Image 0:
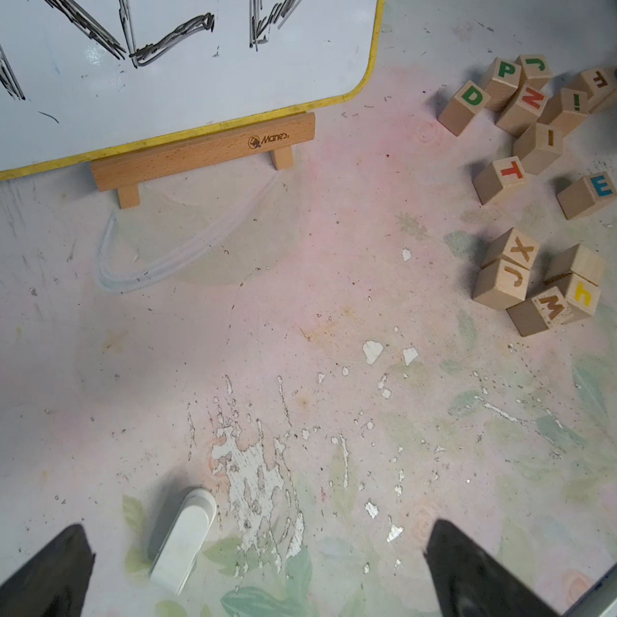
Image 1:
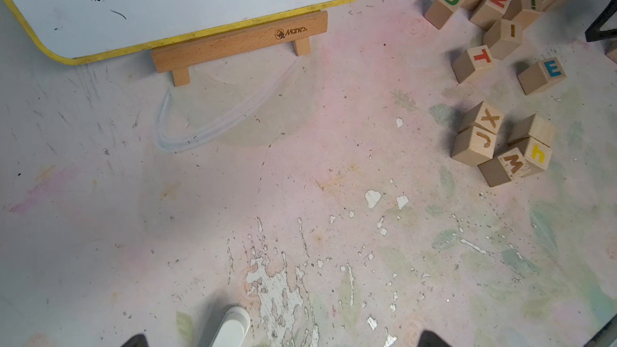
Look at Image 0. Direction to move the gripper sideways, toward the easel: left.
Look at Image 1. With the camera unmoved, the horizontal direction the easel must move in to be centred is right.
